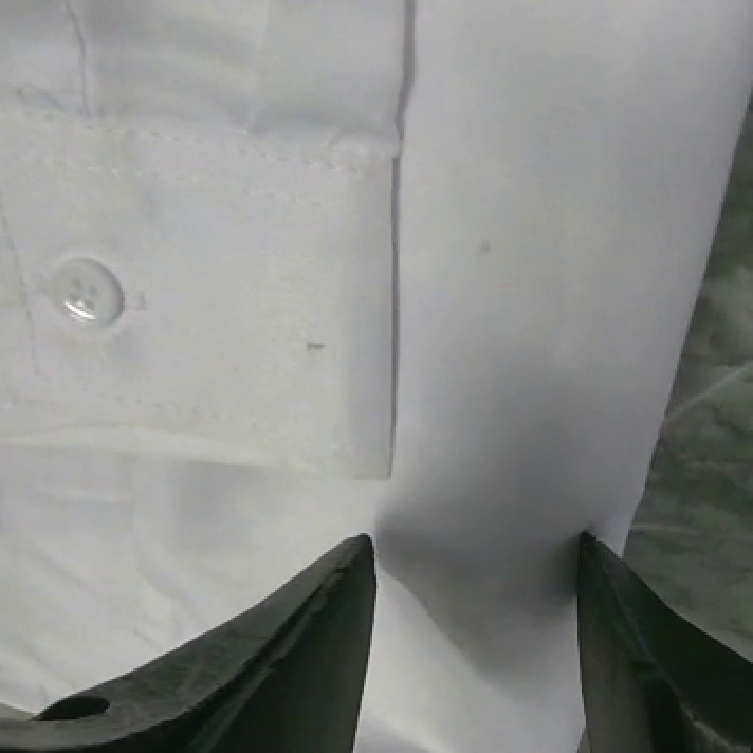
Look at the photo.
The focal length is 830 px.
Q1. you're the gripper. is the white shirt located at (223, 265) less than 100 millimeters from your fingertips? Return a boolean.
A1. True

